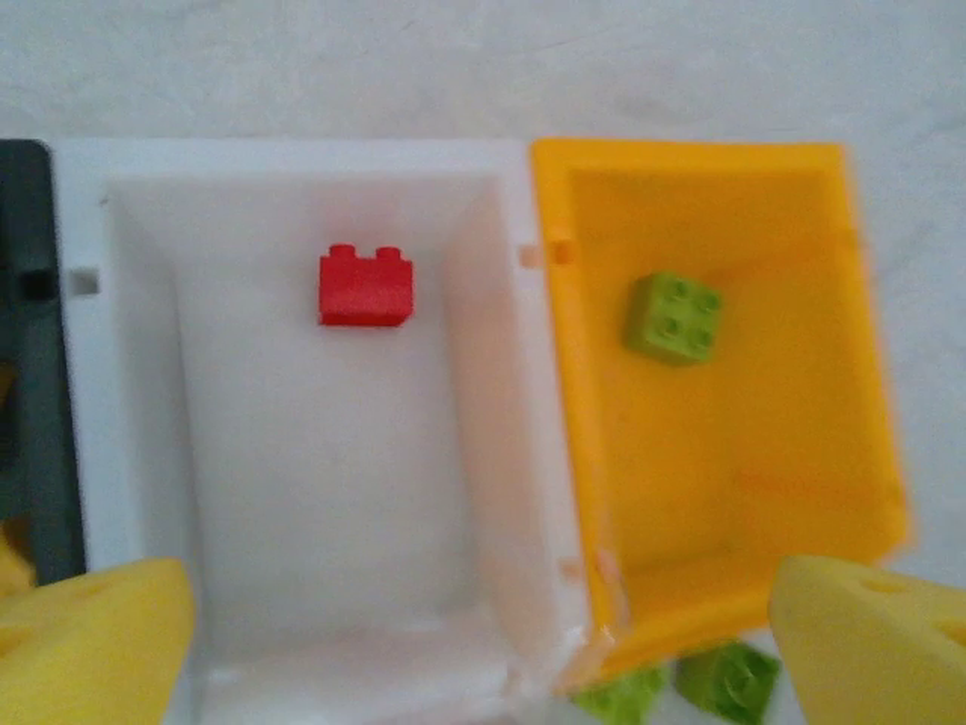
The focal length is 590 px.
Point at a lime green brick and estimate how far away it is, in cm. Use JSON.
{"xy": [675, 316], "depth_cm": 24.2}
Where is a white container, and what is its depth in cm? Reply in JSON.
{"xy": [289, 455], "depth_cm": 21.8}
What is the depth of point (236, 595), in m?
0.21
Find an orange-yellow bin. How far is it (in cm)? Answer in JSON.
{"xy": [755, 470], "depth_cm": 25.1}
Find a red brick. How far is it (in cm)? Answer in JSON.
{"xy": [364, 286], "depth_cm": 20.0}
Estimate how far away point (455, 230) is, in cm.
20.7
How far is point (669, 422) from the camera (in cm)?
26.2
